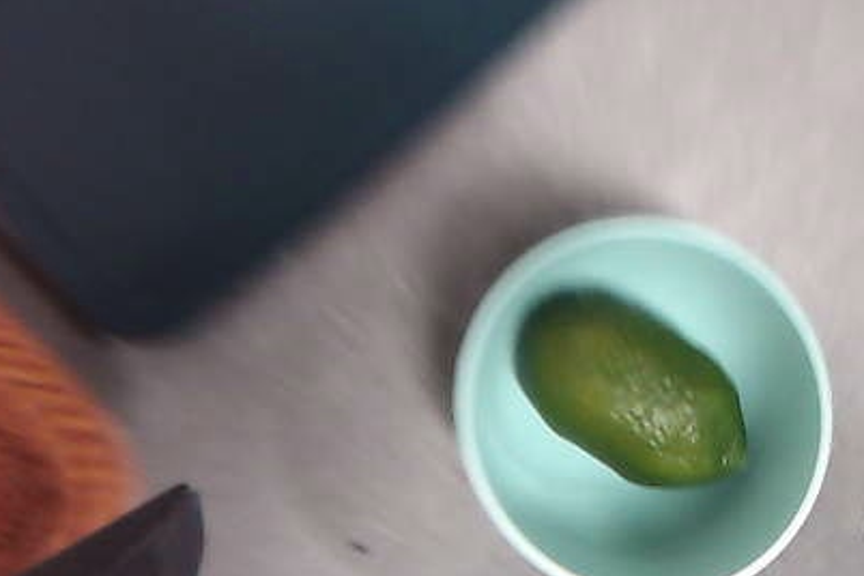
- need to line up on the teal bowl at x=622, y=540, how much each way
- 1.1 inches right, 5.3 inches down.
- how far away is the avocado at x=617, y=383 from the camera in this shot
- ~12.8 inches.
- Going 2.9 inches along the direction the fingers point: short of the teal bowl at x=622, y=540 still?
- Yep.
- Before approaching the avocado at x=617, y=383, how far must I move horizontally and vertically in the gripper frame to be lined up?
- 1.0 inches right, 3.1 inches down.
